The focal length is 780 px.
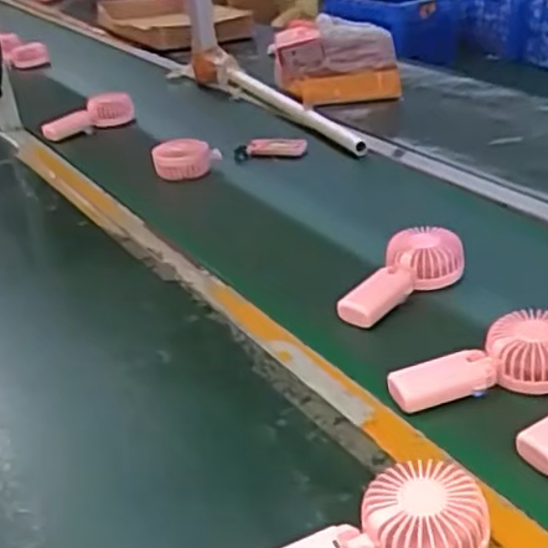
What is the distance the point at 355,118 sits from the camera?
4.810 feet

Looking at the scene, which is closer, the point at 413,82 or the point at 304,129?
the point at 304,129

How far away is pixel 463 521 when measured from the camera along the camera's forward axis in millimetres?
515

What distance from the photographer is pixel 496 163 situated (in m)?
1.189

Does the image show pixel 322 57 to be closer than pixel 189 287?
No

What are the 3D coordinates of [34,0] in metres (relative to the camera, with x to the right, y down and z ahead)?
(-0.703, -0.798, 2.394)

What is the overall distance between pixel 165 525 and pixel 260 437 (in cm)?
12.1

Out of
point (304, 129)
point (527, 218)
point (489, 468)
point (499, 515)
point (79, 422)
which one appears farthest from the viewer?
point (304, 129)

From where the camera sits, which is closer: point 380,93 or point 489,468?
point 489,468

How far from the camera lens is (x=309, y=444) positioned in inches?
25.71

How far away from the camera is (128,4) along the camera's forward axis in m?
2.098

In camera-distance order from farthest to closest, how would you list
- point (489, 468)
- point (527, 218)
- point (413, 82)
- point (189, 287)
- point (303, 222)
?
point (413, 82)
point (303, 222)
point (527, 218)
point (189, 287)
point (489, 468)

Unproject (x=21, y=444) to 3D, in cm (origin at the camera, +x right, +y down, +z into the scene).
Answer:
(-22.2, 15.0, 68.6)

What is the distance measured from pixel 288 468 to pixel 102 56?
1.605 m

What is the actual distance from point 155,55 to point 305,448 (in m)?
1.398

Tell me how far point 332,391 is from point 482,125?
0.786 meters

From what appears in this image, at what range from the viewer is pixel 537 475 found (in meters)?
0.614

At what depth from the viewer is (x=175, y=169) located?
1.193 metres

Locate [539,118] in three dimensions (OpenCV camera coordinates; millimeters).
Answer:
(458, -267, 1354)

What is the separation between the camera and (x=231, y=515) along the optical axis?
583 millimetres

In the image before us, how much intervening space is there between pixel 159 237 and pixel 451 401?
1.568ft

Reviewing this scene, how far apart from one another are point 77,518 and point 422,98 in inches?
45.00

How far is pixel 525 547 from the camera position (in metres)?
0.536
